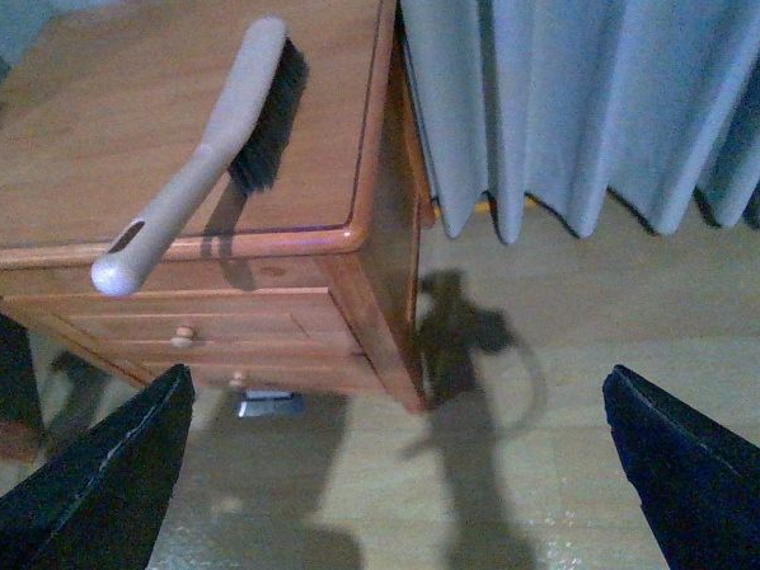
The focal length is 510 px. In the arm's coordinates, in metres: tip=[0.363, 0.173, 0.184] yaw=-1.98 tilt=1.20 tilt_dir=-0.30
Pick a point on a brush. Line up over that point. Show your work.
Brush: pixel (221, 138)
Going straight down, the gripper lands at: (471, 540)
Error right in the image ≈ -0.129 m
Error up in the image ≈ 0.237 m
Image right, in the arm's axes = (cos(yaw), sin(yaw)) = (cos(-1.98), sin(-1.98)) = (-0.398, -0.917)
Image up, in the arm's axes = (-sin(yaw), cos(yaw)) = (0.917, -0.398)
Move = error right · image right + error up · image up = -0.129 · (-0.398, -0.917) + 0.237 · (0.917, -0.398) = (0.269, 0.024) m
New position = tip + move = (0.363, 0.173) + (0.269, 0.024) = (0.632, 0.197) m
Length of the move = √(0.269² + 0.024²) = 0.270 m
Lined up before moving (within 0.02 m)? 0.270 ≥ 0.02, so no
